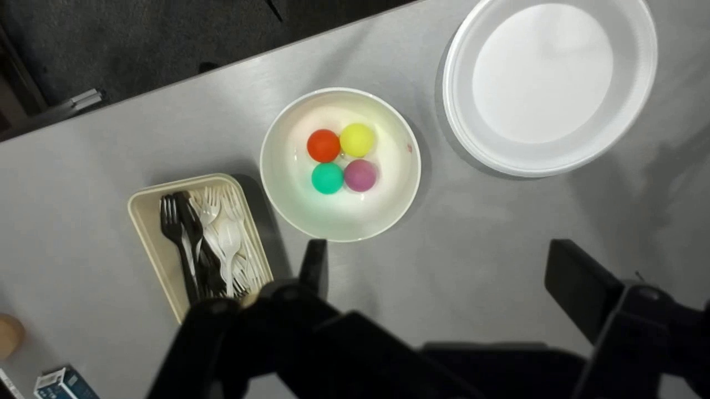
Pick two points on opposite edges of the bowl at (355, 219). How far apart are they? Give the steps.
True span ≈ 17.7 cm
Edges: (270, 125), (411, 204)
Span in the image = sqrt((411 - 270)^2 + (204 - 125)^2) = 162 px
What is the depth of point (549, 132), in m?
0.487
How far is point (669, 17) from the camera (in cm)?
43.8
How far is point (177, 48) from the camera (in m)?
1.201
